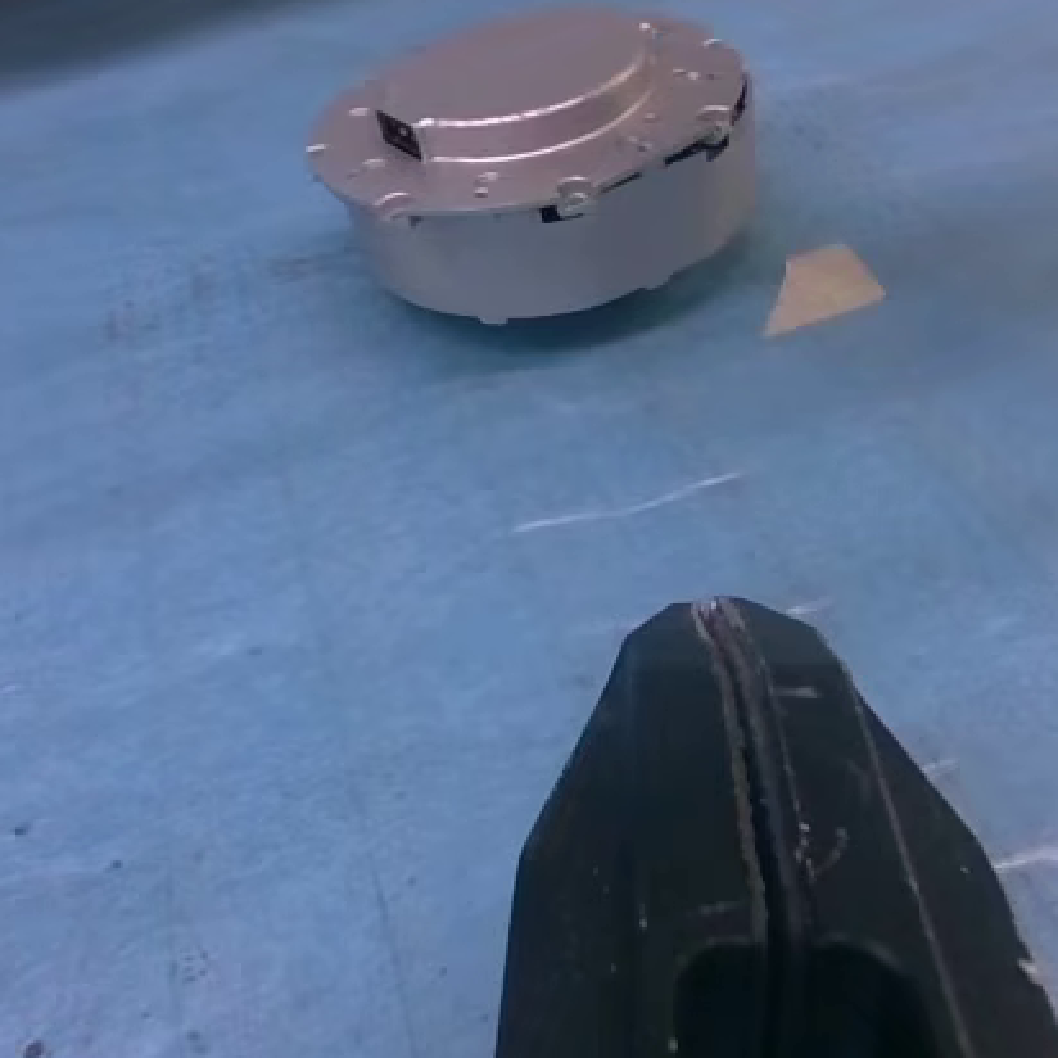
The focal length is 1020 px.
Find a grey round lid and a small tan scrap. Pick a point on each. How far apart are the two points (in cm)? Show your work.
Grey round lid: pixel (525, 114), depth ≈ 19.8 cm
Small tan scrap: pixel (828, 281), depth ≈ 22.5 cm
Offset across the image ≈ 7.1 cm
Depth offset = 22.5 - 19.8 = 2.7 cm
Total distance = sqrt(offset across the image^2 + depth offset^2) = sqrt(7.1^2 + 2.7^2) = 7.6 cm
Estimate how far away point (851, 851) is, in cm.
6.4
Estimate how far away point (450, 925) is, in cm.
13.4
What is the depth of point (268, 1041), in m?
0.128
